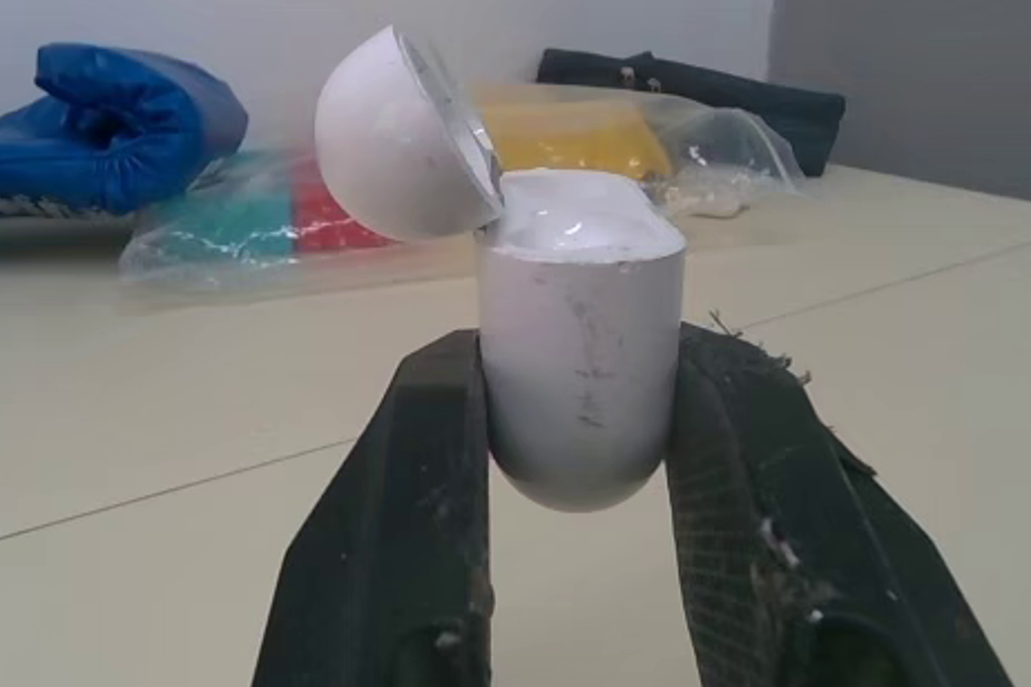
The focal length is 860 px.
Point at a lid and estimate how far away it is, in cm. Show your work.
Pixel: (407, 163)
Endpoints: (354, 53), (444, 234)
Size in pixels = √((444 − 354)² + (234 − 53)²) = 202 px
Physical size ≈ 1.9 cm
Depth = focal length × physical size ÷ size in pixels = 860 × 1.9 ÷ 202 = 8.1 cm
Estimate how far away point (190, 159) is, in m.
0.491
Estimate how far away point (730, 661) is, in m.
0.067
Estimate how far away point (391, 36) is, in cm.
7.9
